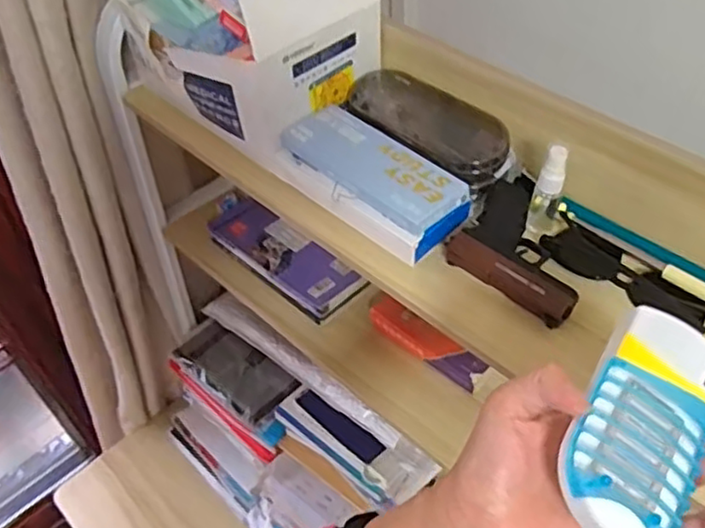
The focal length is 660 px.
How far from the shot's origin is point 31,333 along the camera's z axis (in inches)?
47.32

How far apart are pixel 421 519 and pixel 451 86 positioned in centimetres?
43.2

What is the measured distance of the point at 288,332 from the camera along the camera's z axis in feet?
2.632

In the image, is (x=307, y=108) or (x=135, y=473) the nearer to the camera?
(x=307, y=108)

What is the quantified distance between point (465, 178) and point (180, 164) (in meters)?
0.462

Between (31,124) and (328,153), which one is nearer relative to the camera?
(328,153)

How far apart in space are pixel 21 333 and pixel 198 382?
399 mm

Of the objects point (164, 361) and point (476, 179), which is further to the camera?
point (164, 361)

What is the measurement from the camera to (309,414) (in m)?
0.906

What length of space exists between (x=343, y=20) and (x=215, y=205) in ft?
1.276

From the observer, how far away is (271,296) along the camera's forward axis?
2.676 ft

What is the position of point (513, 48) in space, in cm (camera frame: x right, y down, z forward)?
(21.3, -28.5, 85.4)

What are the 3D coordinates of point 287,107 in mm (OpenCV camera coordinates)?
(-59, -145, 611)

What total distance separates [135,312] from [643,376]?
812mm

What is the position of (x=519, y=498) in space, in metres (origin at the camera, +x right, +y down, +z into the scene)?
(0.083, 0.116, 0.331)

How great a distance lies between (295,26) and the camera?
1.871 feet

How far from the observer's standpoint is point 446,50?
0.665m

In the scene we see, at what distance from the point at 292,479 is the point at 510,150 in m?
0.583

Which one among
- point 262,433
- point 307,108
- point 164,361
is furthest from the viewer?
point 164,361

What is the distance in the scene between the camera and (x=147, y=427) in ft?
3.912

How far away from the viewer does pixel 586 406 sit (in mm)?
323

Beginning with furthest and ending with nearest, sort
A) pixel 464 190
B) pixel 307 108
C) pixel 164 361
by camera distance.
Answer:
1. pixel 164 361
2. pixel 307 108
3. pixel 464 190

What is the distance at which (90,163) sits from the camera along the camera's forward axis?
2.609 ft
